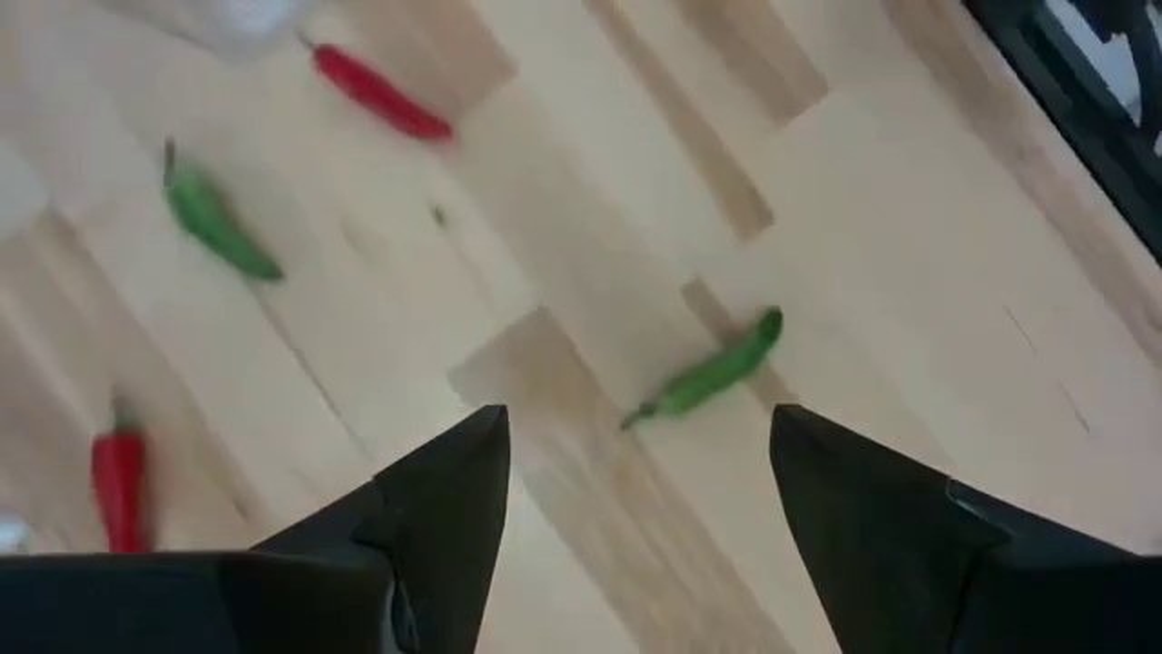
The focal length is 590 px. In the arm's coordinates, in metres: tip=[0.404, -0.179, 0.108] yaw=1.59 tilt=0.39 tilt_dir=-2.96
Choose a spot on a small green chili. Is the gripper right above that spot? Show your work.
Small green chili: at (707, 371)
Going straight down, the gripper lands at: (634, 395)
Gap right in the image: about 0.025 m
Gap up in the image: about 0.009 m
Image right, in the arm's axes = (cos(yaw), sin(yaw)) = (cos(1.59), sin(1.59)) = (-0.019, 1.000)
Image up, in the arm's axes = (-sin(yaw), cos(yaw)) = (-1.000, -0.019)
Move = gap right * image right + gap up * image up = 0.025 * (-0.019, 1.000) + 0.009 * (-1.000, -0.019) = (-0.009, 0.025) m
Goal = tip + move = (0.404, -0.179) + (-0.009, 0.025) = (0.395, -0.154) m
Distance to move = sqrt((-0.009)^2 + 0.025^2) = 0.027 m
Lined up (within 0.02 m)? 0.027 >= 0.02, so no
